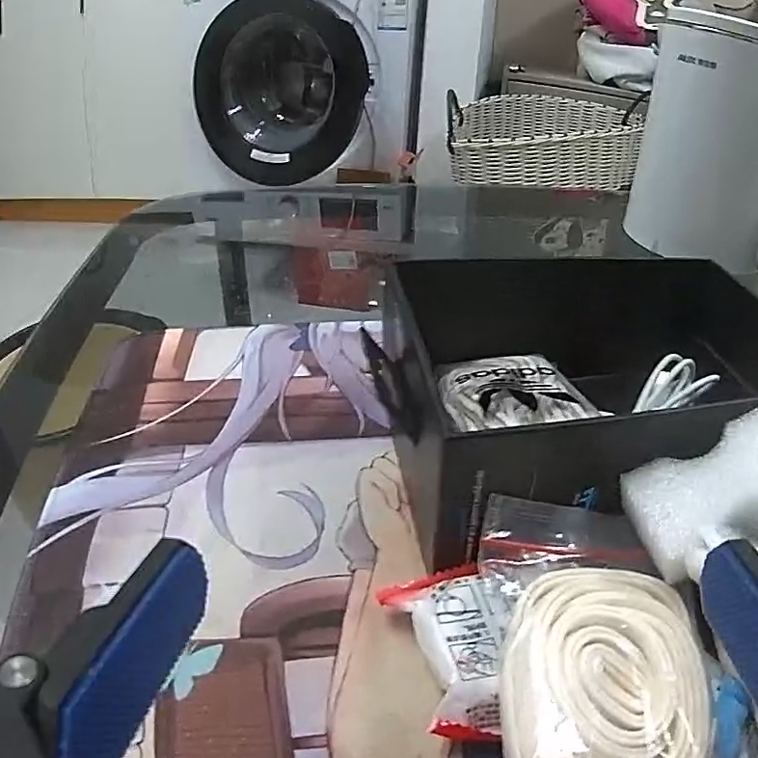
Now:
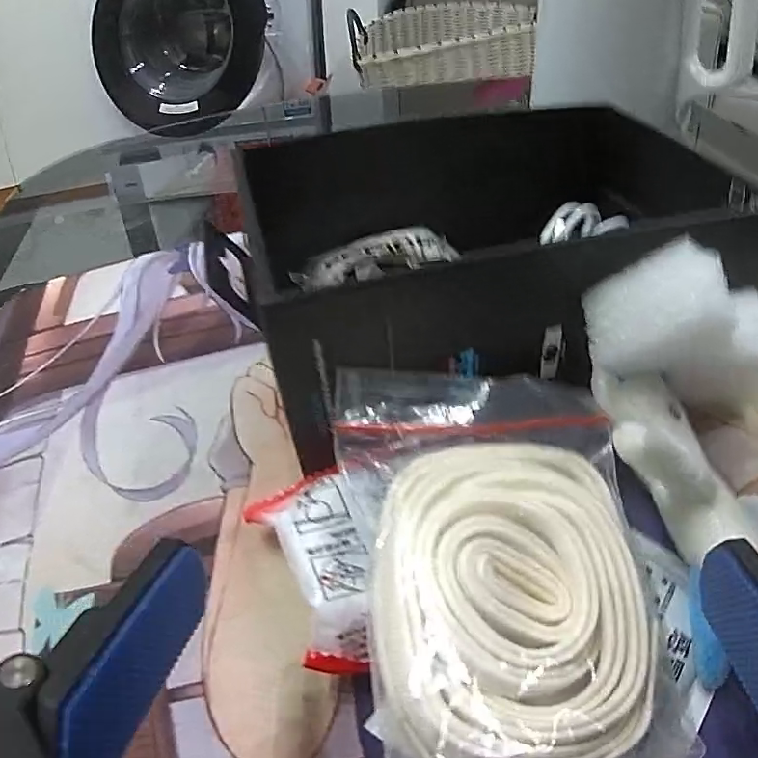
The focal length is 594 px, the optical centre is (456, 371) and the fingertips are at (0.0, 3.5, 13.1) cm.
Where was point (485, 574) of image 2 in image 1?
[597, 671]
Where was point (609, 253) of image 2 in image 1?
[707, 417]
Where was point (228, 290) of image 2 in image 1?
[389, 402]
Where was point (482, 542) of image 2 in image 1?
[596, 646]
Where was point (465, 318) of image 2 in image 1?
[591, 463]
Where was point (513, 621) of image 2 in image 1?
[614, 709]
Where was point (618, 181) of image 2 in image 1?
[711, 335]
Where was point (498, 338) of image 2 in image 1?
[614, 481]
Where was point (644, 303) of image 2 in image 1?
[737, 469]
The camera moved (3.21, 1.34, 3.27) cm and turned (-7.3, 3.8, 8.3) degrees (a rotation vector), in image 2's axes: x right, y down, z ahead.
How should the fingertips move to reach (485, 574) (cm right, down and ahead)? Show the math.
In image 1: (597, 671)
Lens distortion: too large to triangulate
Depth ≈ 12.1 cm
Right of the camera ≈ 0.6 cm
Down from the camera ≈ 4.3 cm
Offset = (right, down, depth) - fingertips = (0.6, 4.3, 12.1) - (0.0, 3.5, 13.1) = (0.6, 0.8, -1.0) cm
Between the fingers? yes
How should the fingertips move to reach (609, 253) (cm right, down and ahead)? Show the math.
In image 1: (707, 417)
Lens distortion: too large to triangulate
Depth ≈ 16.1 cm
Right of the camera ≈ 4.3 cm
Down from the camera ≈ -3.3 cm
Offset = (right, down, depth) - fingertips = (4.3, -3.3, 16.1) - (0.0, 3.5, 13.1) = (4.3, -6.8, 3.0) cm
Between the fingers? no
